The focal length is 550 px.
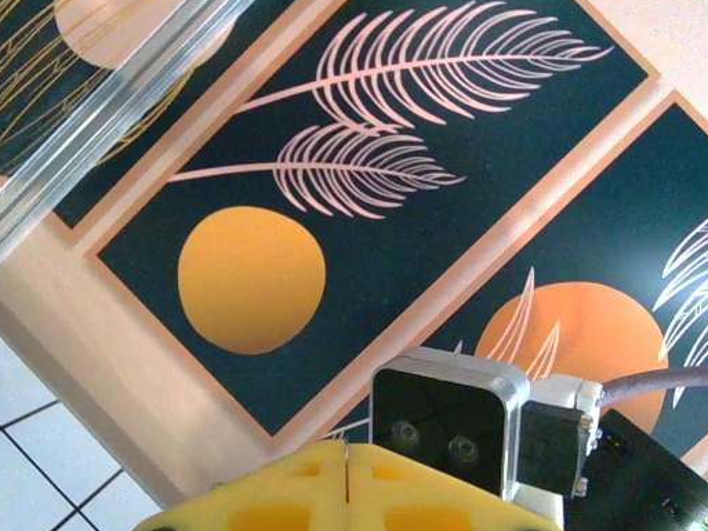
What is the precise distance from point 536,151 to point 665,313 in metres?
0.242

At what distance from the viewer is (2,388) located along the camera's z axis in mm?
512

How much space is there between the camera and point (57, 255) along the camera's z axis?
0.652 meters

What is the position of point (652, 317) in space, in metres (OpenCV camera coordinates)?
(0.347, 0.061, 0.642)

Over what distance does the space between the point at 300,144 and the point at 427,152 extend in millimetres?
149

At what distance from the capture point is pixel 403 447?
172 millimetres

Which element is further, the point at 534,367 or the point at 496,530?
the point at 534,367

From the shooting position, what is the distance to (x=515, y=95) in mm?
637

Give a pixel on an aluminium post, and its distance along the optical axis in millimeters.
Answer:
[104, 117], 623 millimeters

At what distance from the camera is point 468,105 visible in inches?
25.13

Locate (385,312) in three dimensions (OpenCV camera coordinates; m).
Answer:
(0.037, 0.056, 0.649)

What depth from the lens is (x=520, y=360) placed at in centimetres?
64.9

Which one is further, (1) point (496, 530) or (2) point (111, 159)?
(2) point (111, 159)

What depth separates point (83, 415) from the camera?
2.019 ft

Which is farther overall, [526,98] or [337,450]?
[526,98]

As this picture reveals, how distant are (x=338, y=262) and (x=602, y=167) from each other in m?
0.324

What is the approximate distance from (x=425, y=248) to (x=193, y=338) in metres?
0.298

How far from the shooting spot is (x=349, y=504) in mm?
70
